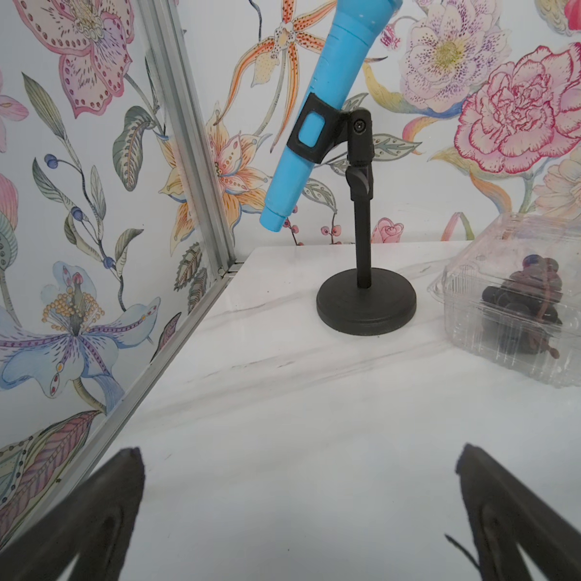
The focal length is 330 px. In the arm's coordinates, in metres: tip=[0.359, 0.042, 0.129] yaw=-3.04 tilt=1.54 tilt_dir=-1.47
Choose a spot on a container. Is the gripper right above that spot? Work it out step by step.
Container: pixel (537, 313)
Spot straight below the gripper: below the picture
Error right in the picture ~ 0.167 m
Error up in the picture ~ 0.142 m
Picture right, in the arm's axes = (cos(yaw), sin(yaw)) = (cos(-3.04), sin(-3.04)) = (-0.995, -0.101)
Picture up, in the arm's axes = (-sin(yaw), cos(yaw)) = (0.101, -0.995)
Move = error right * picture right + error up * picture up = 0.167 * (-0.995, -0.101) + 0.142 * (0.101, -0.995) = (-0.152, -0.158) m
Target = tip + move = (0.359, 0.042) + (-0.152, -0.158) = (0.207, -0.116) m
Distance to move = sqrt((-0.152)**2 + (-0.158)**2) = 0.219 m
Lined up (within 0.02 m)? 0.219 >= 0.02, so no
